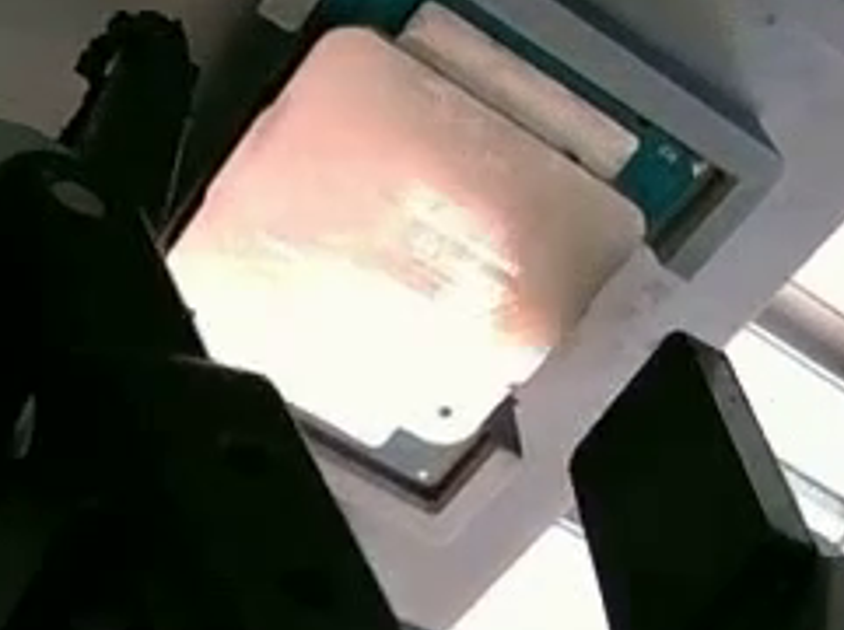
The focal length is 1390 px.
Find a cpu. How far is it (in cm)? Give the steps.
Pixel: (393, 250)
Endpoints: (236, 153), (545, 359)
Size in the image = √((545 − 236)² + (359 − 153)²) = 371 px
True size ≈ 4.2 cm
Depth = focal length × true size ÷ size in the image = 1390 × 4.2 ÷ 371 = 15.7 cm
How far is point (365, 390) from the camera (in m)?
0.163
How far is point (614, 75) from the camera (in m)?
0.144
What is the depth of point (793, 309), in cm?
18.2
